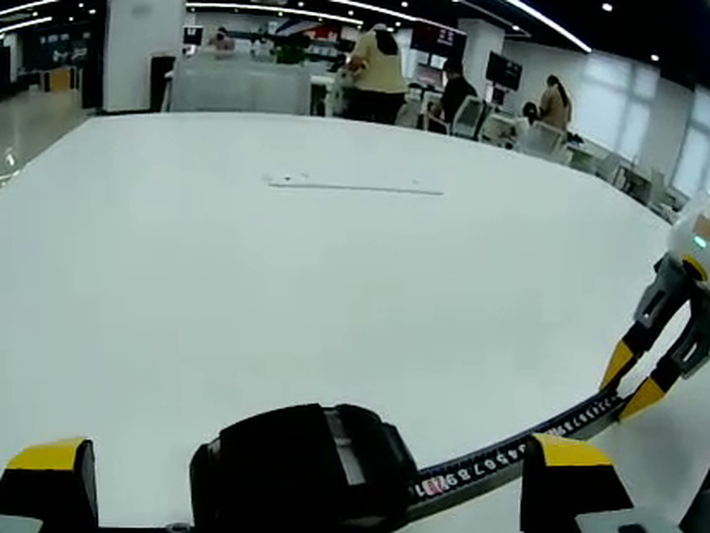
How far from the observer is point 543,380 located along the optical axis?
0.860ft

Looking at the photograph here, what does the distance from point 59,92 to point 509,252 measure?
267.22 inches

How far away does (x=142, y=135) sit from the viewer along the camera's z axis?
64.3cm

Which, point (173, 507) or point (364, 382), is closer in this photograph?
point (173, 507)

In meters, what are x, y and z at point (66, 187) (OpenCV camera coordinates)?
(-0.406, -0.114, 0.390)

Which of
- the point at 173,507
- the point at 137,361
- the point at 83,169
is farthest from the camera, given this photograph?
the point at 83,169

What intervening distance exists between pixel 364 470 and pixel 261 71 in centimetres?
127.1

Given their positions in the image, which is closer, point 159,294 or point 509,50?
point 159,294

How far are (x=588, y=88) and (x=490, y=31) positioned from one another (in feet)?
7.099

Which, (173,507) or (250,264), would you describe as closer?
(173,507)

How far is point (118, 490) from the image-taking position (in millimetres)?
130

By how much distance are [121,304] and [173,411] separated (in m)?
0.112

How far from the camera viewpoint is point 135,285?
10.37 inches

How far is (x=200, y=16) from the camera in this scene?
192.21 inches

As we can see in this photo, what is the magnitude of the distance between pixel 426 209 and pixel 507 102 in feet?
21.224

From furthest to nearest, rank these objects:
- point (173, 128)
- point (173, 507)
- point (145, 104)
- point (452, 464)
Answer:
1. point (145, 104)
2. point (173, 128)
3. point (452, 464)
4. point (173, 507)

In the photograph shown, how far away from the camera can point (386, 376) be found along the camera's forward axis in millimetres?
242

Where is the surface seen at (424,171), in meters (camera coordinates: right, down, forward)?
(0.143, -0.191, 0.713)

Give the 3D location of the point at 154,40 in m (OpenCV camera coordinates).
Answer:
(-3.016, -3.510, 4.205)

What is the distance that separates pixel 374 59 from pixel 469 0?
384.3cm

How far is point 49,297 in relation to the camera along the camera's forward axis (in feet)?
0.728

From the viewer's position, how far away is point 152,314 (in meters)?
0.242

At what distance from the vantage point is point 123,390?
0.595 ft
